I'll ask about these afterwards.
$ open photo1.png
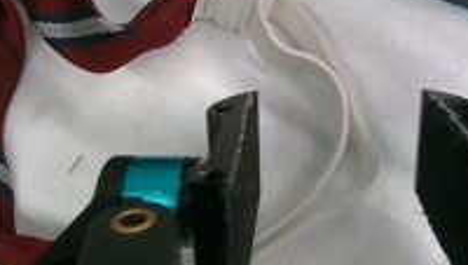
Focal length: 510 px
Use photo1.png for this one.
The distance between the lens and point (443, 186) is 3.3 inches.
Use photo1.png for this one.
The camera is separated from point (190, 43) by 4.8 inches.
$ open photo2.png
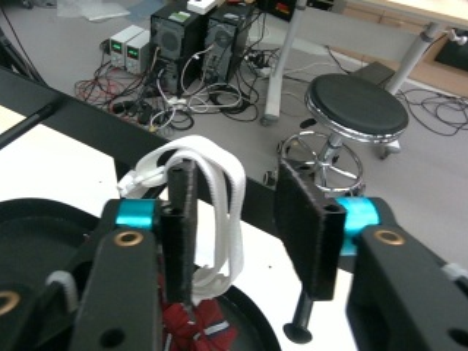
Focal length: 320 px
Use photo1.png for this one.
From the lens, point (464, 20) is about 4.6 inches away.
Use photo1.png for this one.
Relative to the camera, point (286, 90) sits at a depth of 4.7 inches.
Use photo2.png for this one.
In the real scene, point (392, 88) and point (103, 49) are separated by 59.9 inches, point to point.
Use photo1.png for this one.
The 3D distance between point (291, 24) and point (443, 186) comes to 2.1 inches.
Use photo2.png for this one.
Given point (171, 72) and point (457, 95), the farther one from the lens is point (457, 95).
